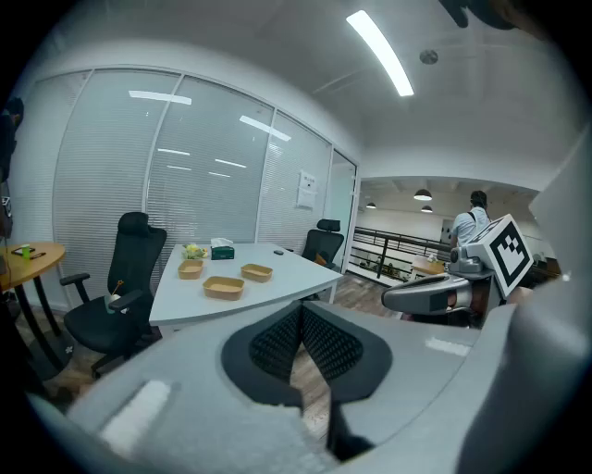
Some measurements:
Find which of the spot at pixel (359, 242) and the spot at pixel (386, 155) lies farther from the camera.
Answer:
spot at pixel (359, 242)
Find which of the spot at pixel (298, 189) and the spot at pixel (254, 182) lies farther from the camera.
Answer:
spot at pixel (298, 189)
Find which of the spot at pixel (261, 318) and the spot at pixel (343, 243) lies farther from the camera.
Answer:
spot at pixel (343, 243)
How far is the spot at pixel (386, 155) located from the spot at pixel (358, 132) in feet?
Answer:
2.6
Estimate depth: the spot at pixel (358, 132). Measure in feet.
Answer:
8.3
If you stretched a string from the spot at pixel (254, 182) straight to the spot at pixel (298, 189), how long would it be in feet?
Answer:
2.0
